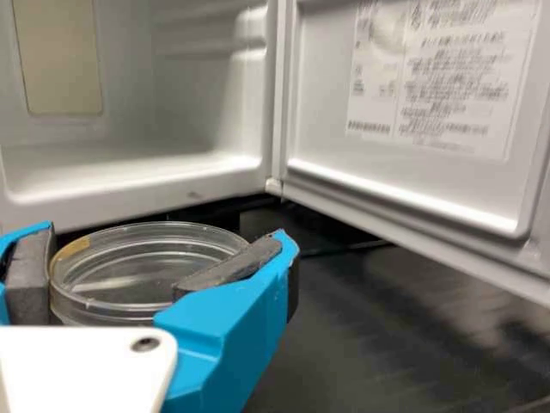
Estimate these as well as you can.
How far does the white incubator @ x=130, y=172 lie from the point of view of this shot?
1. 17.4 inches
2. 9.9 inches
1
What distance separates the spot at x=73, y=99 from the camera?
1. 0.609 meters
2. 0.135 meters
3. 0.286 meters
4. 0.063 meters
1
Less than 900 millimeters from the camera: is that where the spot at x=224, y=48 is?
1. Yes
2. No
1
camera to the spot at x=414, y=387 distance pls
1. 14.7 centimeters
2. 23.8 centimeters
2
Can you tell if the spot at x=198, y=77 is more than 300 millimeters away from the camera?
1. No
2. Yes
2
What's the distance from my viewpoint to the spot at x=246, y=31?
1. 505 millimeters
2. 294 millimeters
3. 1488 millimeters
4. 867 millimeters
1
